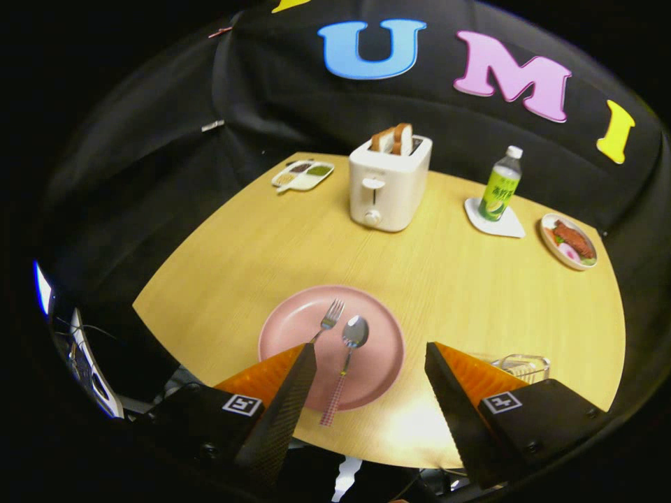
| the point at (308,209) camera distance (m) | 0.540 |
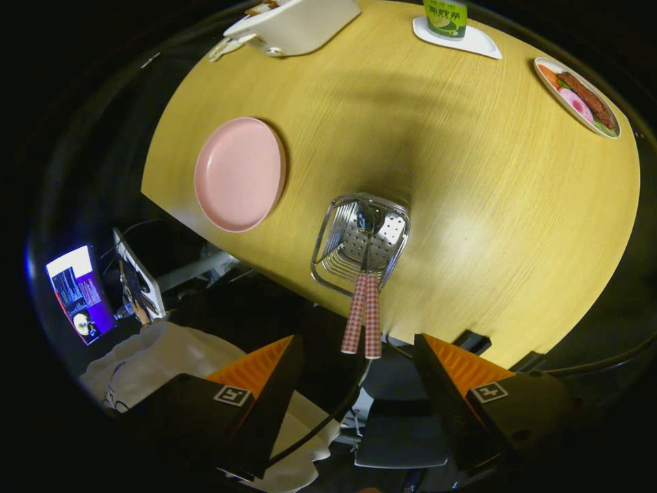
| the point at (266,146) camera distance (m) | 0.306 |
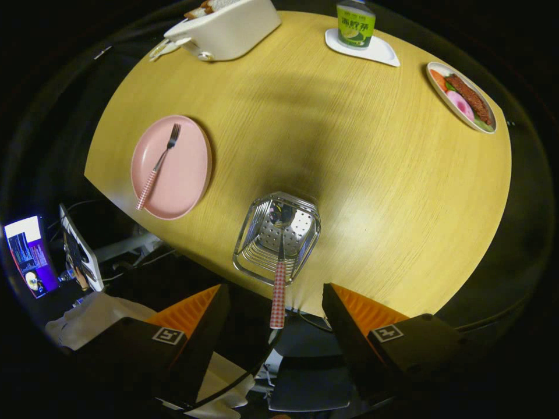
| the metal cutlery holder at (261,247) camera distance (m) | 0.285 |
